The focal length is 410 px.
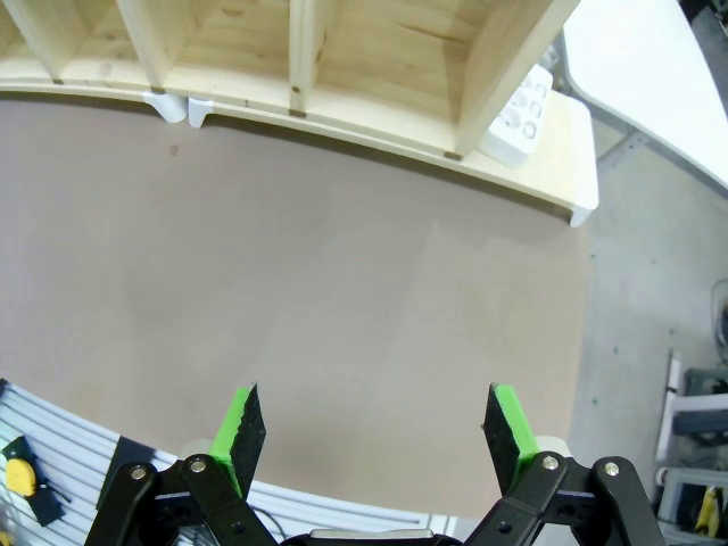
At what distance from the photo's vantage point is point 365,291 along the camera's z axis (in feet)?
1.566

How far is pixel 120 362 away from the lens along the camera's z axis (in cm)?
41.3

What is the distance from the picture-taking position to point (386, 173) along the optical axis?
1.703ft

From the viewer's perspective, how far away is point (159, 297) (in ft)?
1.441

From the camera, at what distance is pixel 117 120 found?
1.584 ft

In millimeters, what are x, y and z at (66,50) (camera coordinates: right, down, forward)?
(-426, -330, 410)

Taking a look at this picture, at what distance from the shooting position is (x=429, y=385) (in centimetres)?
46.1

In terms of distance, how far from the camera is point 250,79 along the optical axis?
0.446 meters

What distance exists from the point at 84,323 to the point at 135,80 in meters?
0.311

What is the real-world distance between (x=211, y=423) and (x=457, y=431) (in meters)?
0.280

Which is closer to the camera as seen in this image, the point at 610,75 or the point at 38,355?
the point at 38,355

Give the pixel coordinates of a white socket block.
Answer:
(519,108)

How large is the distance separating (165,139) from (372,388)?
0.415 metres

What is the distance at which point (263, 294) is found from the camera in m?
0.459

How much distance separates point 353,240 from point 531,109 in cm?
28.8

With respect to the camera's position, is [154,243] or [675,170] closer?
[154,243]

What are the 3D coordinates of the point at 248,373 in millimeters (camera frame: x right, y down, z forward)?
(-128, 100, 435)

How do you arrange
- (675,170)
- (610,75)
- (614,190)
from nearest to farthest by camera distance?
(610,75) → (614,190) → (675,170)
